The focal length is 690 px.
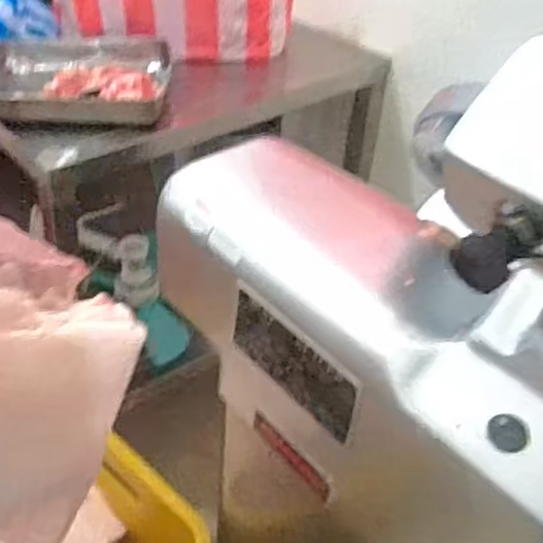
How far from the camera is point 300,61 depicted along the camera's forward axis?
127.0 cm

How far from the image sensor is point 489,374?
16.97 inches

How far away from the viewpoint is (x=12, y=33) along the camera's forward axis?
1102 mm

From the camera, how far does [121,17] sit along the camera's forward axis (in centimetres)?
109.8

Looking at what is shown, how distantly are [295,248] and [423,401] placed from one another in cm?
17.9

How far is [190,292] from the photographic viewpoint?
62.8 centimetres

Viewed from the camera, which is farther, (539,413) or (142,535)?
(142,535)

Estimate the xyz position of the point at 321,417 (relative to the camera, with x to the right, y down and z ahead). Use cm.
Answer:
(3.3, 10.5, 53.3)

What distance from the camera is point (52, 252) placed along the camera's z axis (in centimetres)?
31.8

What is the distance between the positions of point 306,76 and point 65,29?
45.2cm

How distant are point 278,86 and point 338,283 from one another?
796 millimetres

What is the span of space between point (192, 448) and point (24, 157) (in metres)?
0.589

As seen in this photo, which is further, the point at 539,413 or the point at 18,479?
the point at 539,413

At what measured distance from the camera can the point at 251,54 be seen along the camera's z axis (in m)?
1.143

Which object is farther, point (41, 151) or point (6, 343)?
point (41, 151)

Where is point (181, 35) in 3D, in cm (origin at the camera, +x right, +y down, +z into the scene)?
(-15.3, -40.2, 112.6)

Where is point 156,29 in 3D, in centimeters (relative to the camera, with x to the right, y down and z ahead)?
(-19.5, -41.1, 111.5)

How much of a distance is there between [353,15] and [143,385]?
29.95 inches

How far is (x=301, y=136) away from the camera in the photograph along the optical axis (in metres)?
1.343

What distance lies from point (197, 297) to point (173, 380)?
61.4cm

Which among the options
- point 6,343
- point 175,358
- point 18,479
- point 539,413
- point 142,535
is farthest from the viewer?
point 175,358

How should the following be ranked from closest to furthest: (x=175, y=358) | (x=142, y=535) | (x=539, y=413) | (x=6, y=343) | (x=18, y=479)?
(x=6, y=343) < (x=18, y=479) < (x=539, y=413) < (x=142, y=535) < (x=175, y=358)

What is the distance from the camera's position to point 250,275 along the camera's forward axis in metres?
0.535
